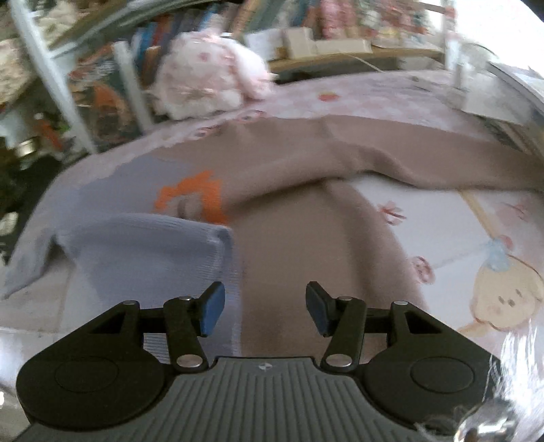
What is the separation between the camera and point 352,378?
0.161ft

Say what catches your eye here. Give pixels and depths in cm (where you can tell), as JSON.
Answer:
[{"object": "pink patterned tabletop", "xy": [435, 231], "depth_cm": 19.0}, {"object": "two-tone sweater", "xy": [292, 190], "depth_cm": 24.8}, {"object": "white bookshelf post", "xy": [51, 78]}, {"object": "pink plush toy", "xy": [207, 75], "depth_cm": 37.8}, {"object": "orange motif", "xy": [190, 197]}, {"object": "tan sleeve", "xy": [425, 153], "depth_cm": 24.8}]

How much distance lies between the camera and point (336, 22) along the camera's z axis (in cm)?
40.9

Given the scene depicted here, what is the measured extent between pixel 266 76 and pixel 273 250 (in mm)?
354

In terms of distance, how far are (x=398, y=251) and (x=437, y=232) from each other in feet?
0.180

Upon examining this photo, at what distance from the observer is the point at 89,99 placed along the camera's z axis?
0.419 meters

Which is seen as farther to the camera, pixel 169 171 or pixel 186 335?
pixel 169 171

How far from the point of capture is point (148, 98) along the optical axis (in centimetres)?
47.1

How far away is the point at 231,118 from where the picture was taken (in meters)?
0.413

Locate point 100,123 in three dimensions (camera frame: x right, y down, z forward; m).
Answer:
(-0.371, -0.236, 0.457)

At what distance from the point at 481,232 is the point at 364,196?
12.7 cm

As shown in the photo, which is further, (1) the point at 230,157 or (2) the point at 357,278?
(1) the point at 230,157

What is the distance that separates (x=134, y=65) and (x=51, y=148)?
15.33 inches

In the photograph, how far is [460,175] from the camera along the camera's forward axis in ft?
0.710

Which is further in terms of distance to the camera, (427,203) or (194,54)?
(194,54)

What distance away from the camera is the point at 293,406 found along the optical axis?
42mm

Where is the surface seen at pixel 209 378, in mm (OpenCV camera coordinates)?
(-12, 35, 50)

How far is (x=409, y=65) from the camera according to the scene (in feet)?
1.996
